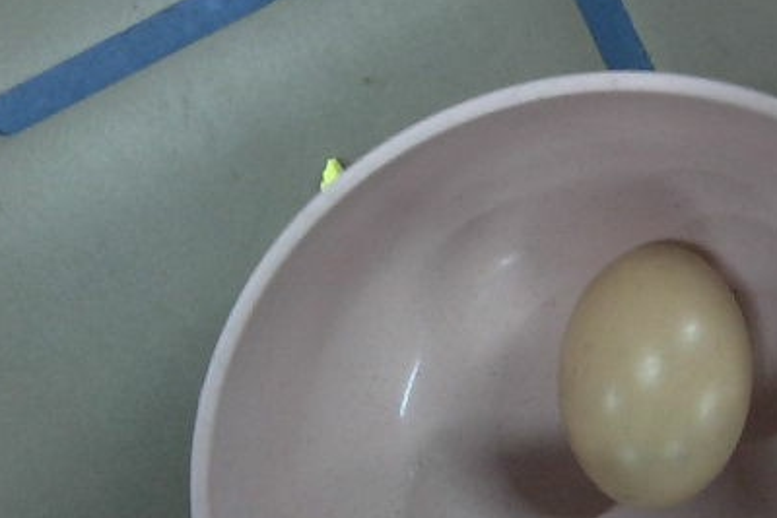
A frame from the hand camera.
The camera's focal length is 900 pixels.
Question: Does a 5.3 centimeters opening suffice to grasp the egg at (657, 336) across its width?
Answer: Yes

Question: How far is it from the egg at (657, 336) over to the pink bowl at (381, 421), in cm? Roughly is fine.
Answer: 7 centimeters

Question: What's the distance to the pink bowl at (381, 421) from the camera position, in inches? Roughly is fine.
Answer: 8 inches

